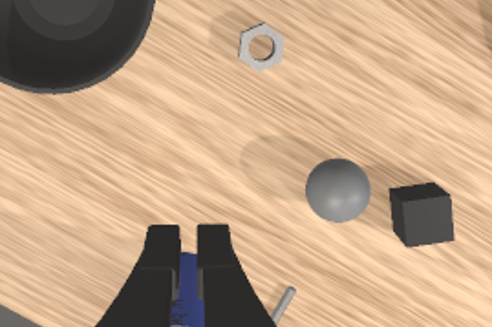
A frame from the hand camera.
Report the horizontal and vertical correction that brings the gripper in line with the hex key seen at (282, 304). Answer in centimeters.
right: 6.0 cm, down: 13.9 cm
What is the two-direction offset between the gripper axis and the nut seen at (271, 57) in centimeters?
right: 4.8 cm, up: 2.5 cm
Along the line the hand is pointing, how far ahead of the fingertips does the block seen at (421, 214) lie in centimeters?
approx. 23.7 cm
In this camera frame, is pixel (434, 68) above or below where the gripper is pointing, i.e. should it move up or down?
up
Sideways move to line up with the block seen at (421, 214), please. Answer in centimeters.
right: 14.0 cm
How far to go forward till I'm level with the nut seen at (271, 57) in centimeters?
approx. 25.2 cm
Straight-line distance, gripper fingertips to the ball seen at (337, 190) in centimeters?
approx. 24.9 cm
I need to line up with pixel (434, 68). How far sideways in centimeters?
right: 15.3 cm
